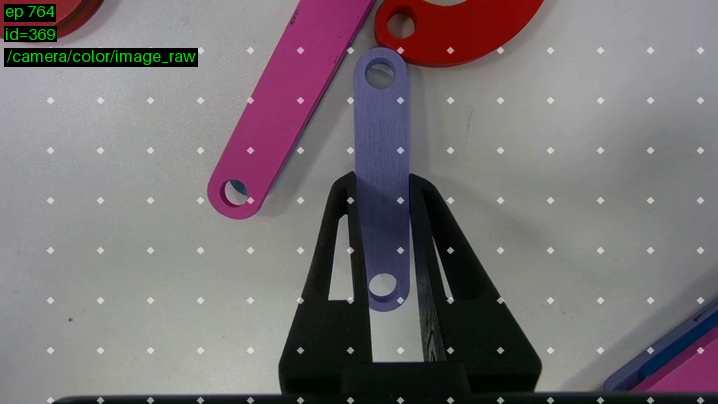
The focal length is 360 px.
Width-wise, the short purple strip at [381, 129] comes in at 1.6 centimeters.
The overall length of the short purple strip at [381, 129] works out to 8.8 centimeters.
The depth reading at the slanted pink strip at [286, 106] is 12.2 centimeters.
